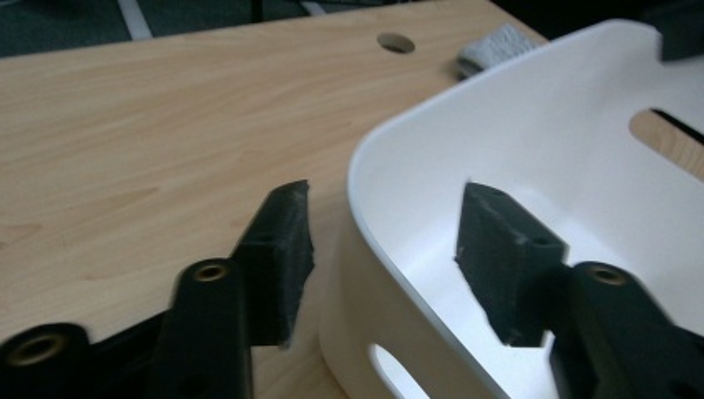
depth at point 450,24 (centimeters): 51.5
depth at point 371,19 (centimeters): 48.3
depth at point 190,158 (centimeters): 28.6
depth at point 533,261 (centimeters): 7.2
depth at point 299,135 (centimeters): 32.4
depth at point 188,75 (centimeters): 34.8
